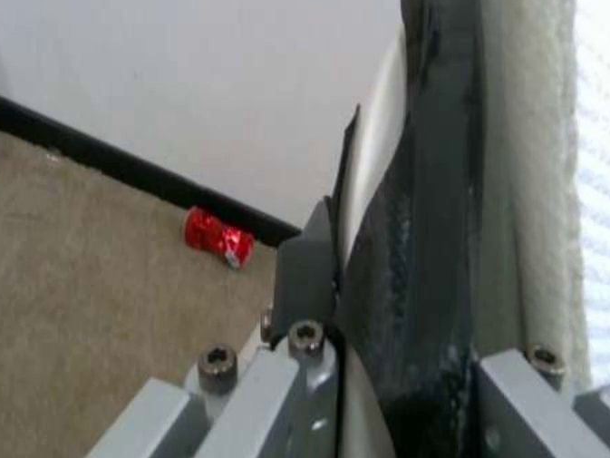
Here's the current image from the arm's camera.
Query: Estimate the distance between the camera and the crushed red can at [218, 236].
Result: 86.3 cm
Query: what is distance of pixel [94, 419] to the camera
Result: 61.8 cm
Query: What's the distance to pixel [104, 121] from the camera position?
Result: 83.5 cm
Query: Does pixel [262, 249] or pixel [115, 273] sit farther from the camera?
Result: pixel [262, 249]
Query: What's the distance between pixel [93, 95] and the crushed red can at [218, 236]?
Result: 29.4 cm
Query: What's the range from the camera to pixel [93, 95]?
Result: 80.9 cm
